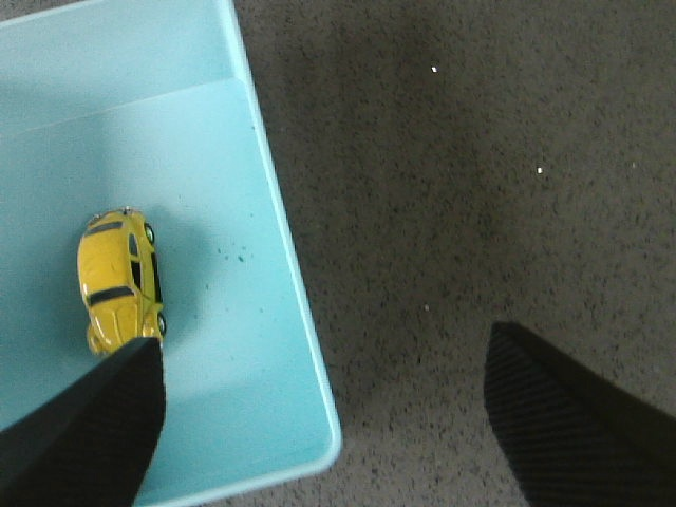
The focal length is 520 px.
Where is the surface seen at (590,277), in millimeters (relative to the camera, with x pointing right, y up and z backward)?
(172, -32, -356)

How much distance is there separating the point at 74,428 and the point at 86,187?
1.232 ft

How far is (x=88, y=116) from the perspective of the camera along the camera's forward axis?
1.408 ft

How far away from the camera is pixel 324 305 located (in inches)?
14.25

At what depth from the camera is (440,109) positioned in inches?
16.25

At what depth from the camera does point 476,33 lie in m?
0.437

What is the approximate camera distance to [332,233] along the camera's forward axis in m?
0.381

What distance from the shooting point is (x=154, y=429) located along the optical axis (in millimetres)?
97

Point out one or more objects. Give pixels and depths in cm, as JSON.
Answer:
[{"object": "yellow beetle", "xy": [119, 279], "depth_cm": 33.5}, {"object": "blue box", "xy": [286, 306], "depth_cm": 35.9}]

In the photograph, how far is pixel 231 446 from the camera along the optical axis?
326 mm

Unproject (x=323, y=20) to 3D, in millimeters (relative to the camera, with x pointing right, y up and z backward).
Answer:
(-13, 183, -454)

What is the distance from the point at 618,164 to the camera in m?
0.385

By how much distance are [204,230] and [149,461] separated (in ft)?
0.988

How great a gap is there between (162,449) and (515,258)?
0.872 feet

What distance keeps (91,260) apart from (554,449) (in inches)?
12.75

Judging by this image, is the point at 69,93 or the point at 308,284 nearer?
the point at 308,284

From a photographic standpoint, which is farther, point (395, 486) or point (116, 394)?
point (395, 486)

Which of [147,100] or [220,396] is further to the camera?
[147,100]
